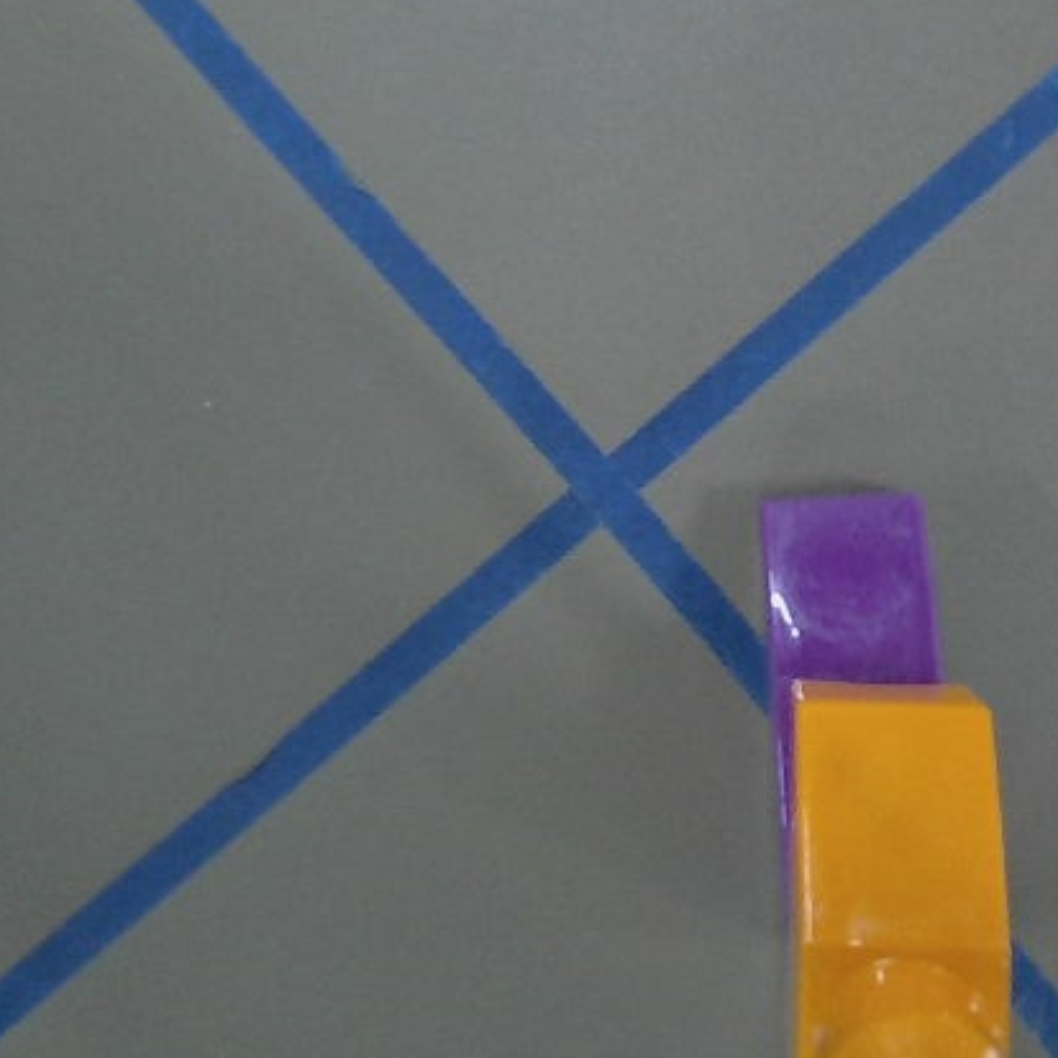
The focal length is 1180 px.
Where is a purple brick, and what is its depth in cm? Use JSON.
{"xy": [846, 582], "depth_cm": 21.5}
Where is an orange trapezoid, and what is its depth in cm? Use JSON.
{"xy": [897, 836], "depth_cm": 17.1}
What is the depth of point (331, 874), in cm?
25.0
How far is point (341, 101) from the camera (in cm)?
24.6
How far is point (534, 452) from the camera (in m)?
0.246
